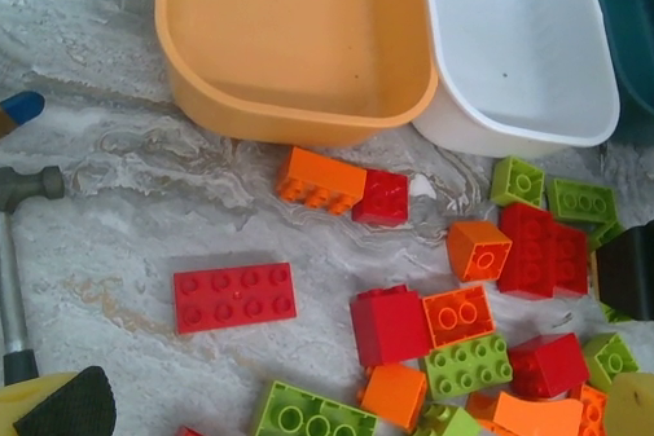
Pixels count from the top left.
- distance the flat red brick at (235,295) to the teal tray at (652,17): 51.4 centimetres
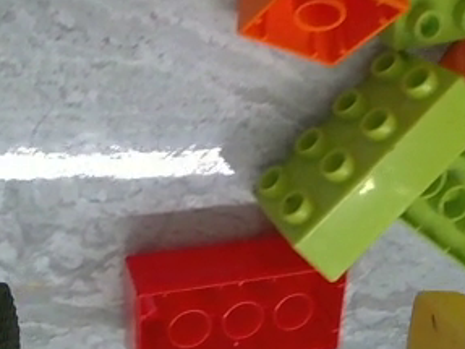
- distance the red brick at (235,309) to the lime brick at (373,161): 5.9 centimetres
